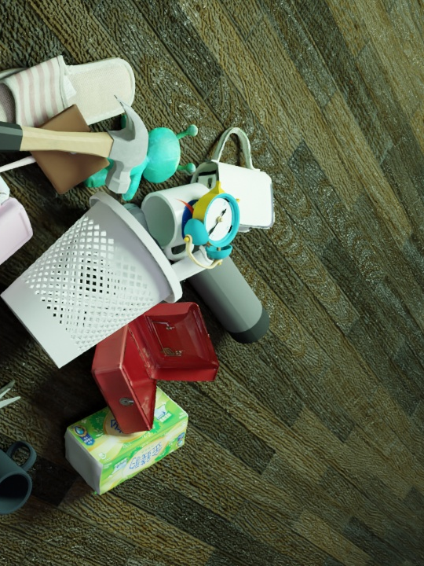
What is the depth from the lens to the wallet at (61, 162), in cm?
99.2
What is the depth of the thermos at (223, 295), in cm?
128.9
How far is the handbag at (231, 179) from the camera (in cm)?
124.2
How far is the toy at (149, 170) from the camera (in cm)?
109.4
